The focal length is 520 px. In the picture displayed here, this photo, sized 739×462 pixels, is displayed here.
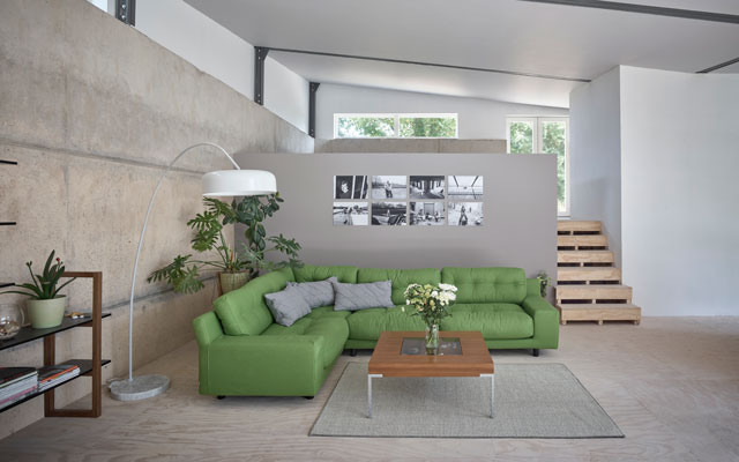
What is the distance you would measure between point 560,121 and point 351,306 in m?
7.72

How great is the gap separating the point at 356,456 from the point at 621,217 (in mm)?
6005

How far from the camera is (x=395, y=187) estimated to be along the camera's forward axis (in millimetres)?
7328

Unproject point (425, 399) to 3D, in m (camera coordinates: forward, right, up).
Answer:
(4.07, 0.44, -1.33)

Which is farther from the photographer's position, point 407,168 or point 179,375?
point 407,168

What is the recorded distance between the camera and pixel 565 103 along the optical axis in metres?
10.4

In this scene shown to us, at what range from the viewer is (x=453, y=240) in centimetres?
727

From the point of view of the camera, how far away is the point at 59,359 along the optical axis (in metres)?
3.93

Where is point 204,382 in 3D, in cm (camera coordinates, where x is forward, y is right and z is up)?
(400, -128, -118)

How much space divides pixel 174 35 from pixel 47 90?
2.44 m

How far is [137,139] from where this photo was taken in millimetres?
4879

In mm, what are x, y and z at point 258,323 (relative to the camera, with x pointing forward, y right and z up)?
(4688, -1012, -844)

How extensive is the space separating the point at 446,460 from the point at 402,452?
28cm

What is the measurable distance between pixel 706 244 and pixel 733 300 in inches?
36.1

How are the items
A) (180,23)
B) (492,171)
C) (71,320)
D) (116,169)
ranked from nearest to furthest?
1. (71,320)
2. (116,169)
3. (180,23)
4. (492,171)

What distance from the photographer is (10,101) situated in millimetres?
3418

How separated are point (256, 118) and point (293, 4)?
2.09m

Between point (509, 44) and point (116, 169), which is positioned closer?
point (116, 169)

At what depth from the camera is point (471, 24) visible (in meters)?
6.41

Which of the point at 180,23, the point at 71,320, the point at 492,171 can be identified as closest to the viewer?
the point at 71,320

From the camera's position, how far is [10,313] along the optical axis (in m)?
3.08

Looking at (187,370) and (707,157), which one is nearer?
(187,370)

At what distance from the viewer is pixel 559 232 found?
827 cm
